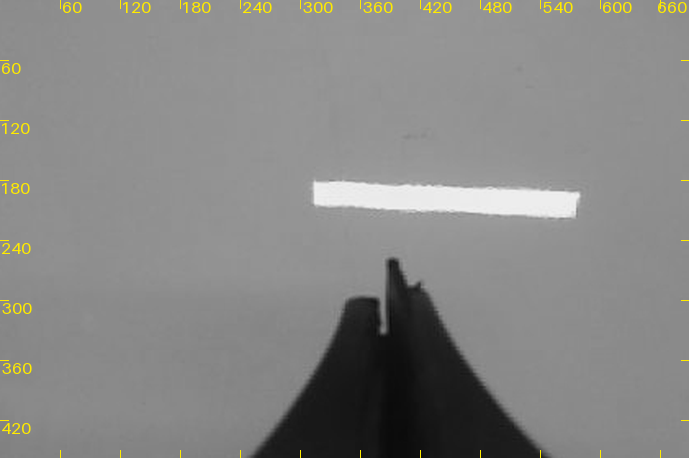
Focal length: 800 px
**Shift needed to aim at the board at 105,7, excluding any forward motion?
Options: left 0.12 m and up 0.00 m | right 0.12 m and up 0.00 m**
left 0.12 m and up 0.00 m

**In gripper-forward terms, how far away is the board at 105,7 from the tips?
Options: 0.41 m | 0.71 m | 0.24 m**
0.24 m

